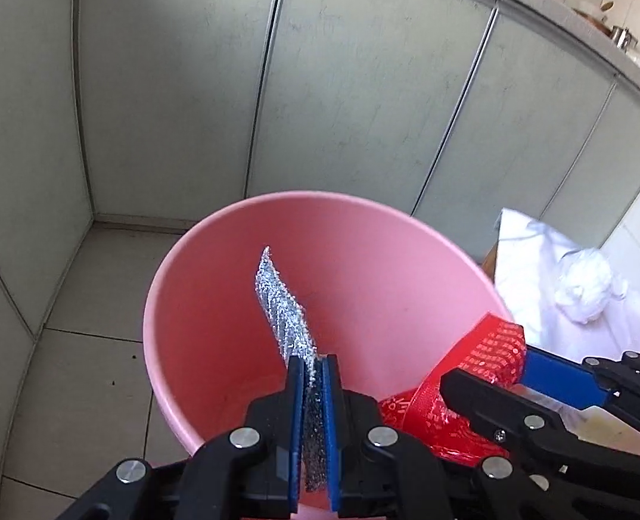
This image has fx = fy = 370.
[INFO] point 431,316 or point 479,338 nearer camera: Point 479,338
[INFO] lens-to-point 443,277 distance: 10.3 inches
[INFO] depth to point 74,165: 24.5 inches
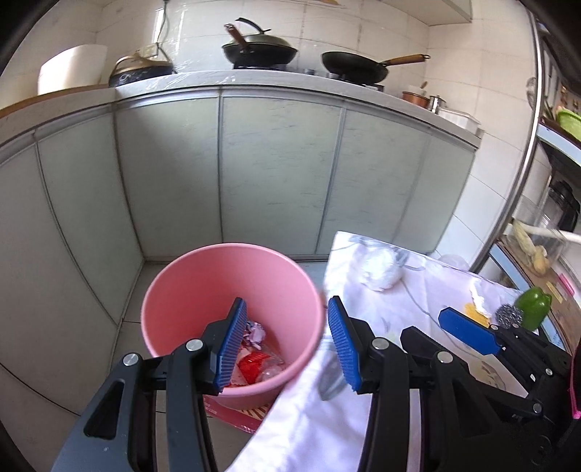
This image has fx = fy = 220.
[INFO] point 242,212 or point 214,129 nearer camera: Point 214,129
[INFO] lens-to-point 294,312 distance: 13.1 inches
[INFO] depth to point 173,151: 24.0 inches
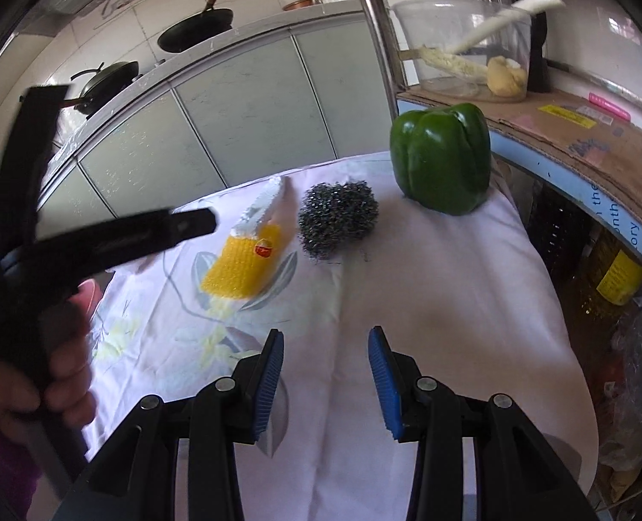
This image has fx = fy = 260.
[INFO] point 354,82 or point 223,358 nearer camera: Point 223,358
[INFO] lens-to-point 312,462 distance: 4.3 inches
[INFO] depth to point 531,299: 4.7 inches
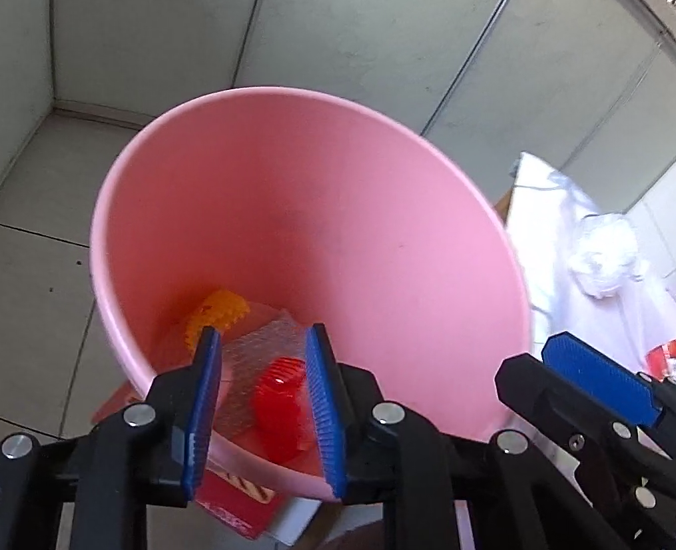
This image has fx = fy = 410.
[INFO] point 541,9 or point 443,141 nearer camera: Point 541,9
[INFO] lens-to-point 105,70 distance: 24.3 inches
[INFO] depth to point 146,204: 7.2 inches
